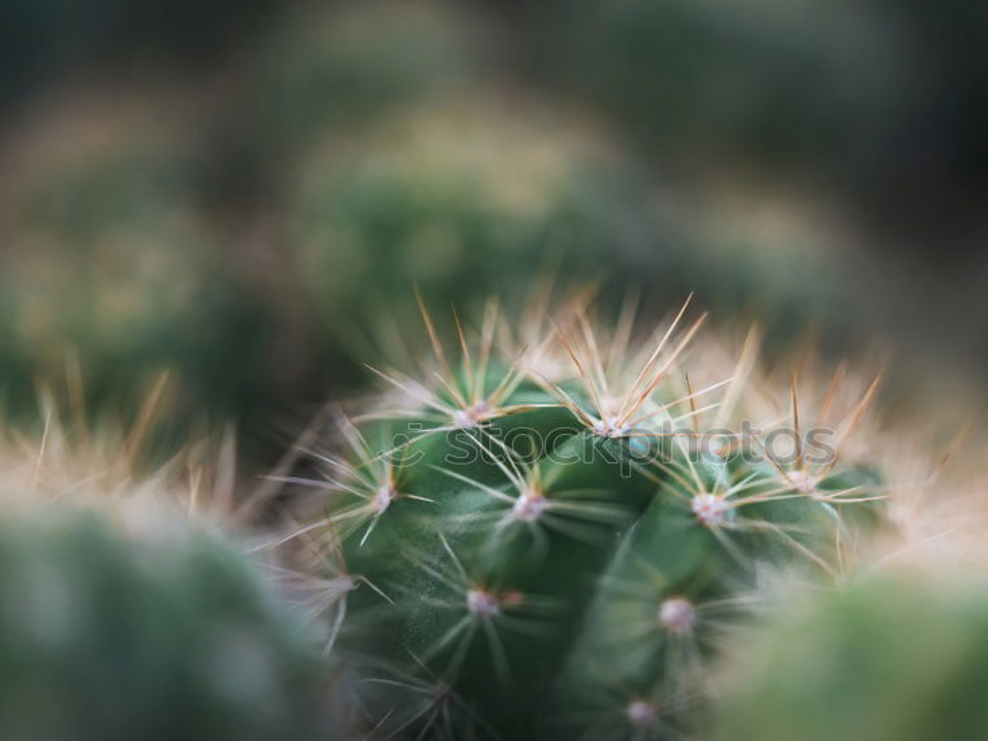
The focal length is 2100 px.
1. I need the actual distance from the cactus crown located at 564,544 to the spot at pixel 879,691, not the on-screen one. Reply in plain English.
My estimate is 52 millimeters.
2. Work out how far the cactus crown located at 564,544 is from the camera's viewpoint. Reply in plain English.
The depth is 215 millimeters.
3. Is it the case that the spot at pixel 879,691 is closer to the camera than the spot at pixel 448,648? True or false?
True.
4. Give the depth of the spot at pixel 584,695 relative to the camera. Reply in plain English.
Roughly 216 millimeters from the viewpoint.
